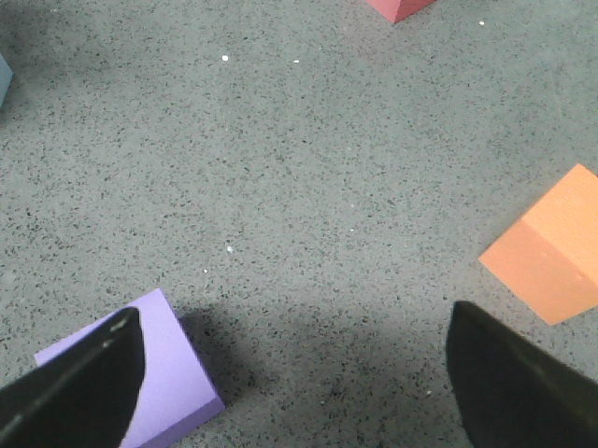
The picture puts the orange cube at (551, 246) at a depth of 0.253 metres.
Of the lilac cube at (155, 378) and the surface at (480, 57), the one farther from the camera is the surface at (480, 57).
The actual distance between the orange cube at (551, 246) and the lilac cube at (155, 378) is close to 0.215 metres.
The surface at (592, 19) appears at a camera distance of 0.434 metres.
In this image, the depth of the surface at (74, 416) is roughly 0.082 metres.
